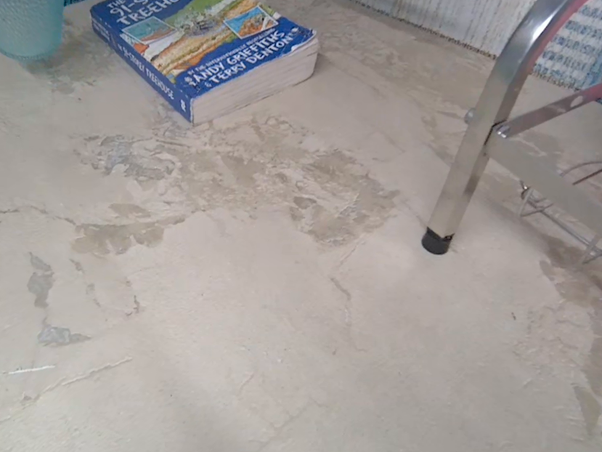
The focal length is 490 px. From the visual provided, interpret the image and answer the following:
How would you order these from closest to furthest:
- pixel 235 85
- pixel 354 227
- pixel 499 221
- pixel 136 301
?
pixel 136 301, pixel 354 227, pixel 499 221, pixel 235 85

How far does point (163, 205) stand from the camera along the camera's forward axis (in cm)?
32.2

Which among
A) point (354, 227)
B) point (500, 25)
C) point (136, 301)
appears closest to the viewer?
point (136, 301)

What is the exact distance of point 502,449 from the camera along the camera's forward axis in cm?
24.7

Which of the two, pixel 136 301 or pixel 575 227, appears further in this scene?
pixel 575 227

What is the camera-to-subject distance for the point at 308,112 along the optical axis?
419mm

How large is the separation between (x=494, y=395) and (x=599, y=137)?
261 millimetres

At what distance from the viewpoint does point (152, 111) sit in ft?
1.293

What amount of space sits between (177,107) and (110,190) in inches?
4.00

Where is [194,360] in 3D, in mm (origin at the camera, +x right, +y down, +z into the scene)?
(-57, 66, 249)

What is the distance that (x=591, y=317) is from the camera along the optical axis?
1.016ft

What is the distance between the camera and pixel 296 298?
28.6 cm

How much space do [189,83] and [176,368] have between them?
8.86 inches

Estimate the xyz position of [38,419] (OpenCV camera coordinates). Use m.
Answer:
(-0.126, 0.087, 0.214)

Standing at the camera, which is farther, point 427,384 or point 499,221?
point 499,221

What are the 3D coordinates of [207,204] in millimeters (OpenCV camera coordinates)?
(-66, -14, 328)

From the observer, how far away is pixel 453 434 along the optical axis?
0.812 feet

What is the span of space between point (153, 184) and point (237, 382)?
153 mm

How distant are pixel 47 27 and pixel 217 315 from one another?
27.4cm

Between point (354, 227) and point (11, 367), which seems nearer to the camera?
point (11, 367)

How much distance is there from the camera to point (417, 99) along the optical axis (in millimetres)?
448

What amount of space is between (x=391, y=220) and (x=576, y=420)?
0.456 ft

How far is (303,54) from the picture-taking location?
1.399 ft
